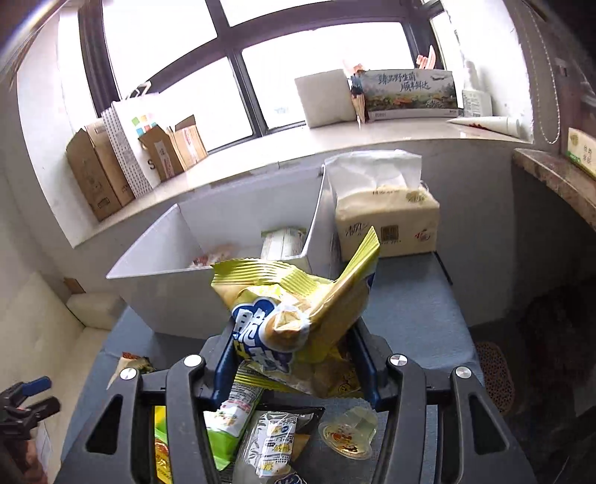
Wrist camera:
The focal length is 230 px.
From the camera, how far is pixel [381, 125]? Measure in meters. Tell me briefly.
From the viewpoint of this photo, pixel [381, 125] is 0.457 m away.
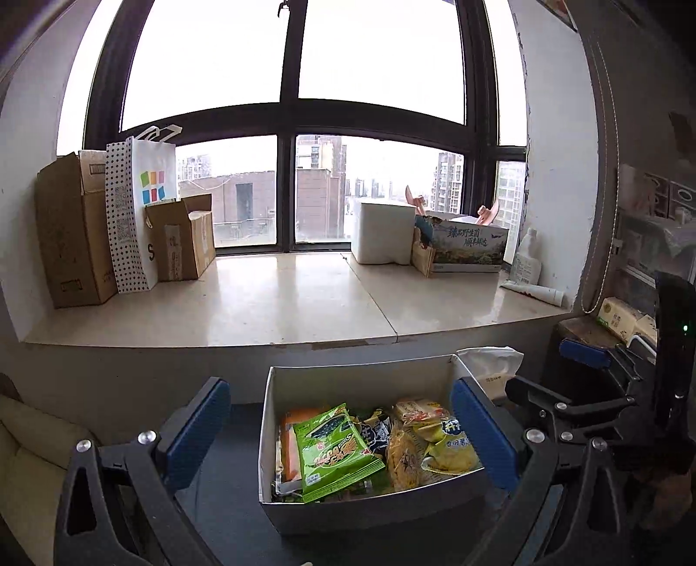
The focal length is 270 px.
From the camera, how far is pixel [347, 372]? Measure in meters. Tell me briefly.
From the viewpoint of this photo, pixel [347, 372] is 0.380 m away.
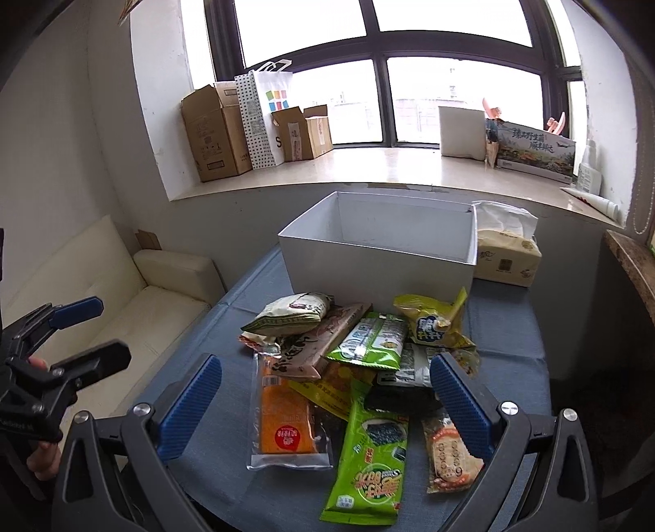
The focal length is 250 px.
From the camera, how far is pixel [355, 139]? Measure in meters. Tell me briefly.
From the viewpoint of this photo, pixel [355, 139] is 0.981 m away.
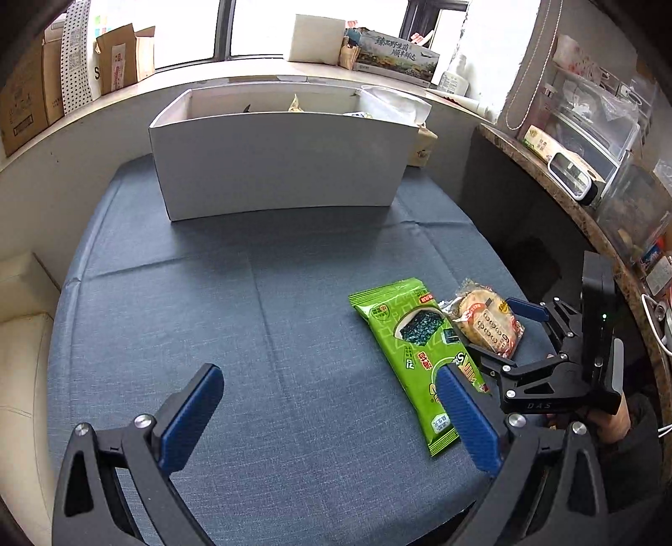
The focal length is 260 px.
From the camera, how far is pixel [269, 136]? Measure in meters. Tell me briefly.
From the viewpoint of this photo, pixel [269, 136] is 0.212 m away.
